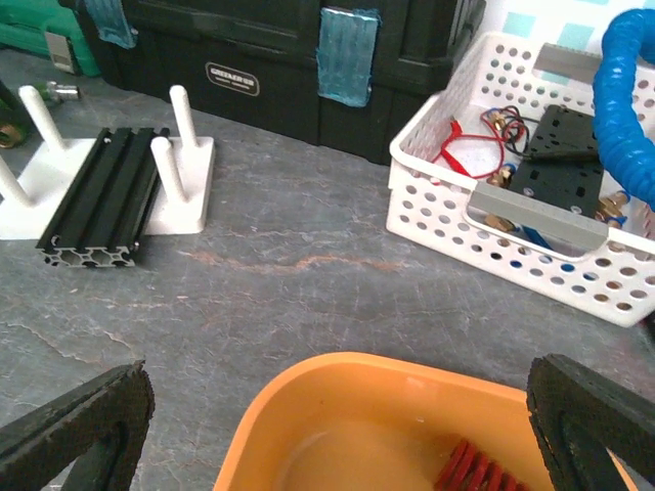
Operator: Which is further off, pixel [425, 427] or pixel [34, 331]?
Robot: pixel [34, 331]
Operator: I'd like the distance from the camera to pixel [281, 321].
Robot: 10.6 inches
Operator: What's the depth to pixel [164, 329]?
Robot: 10.3 inches
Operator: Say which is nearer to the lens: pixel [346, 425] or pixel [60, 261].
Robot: pixel [346, 425]
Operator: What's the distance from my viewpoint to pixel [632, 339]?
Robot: 10.8 inches
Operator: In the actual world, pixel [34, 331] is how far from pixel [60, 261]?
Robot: 1.9 inches
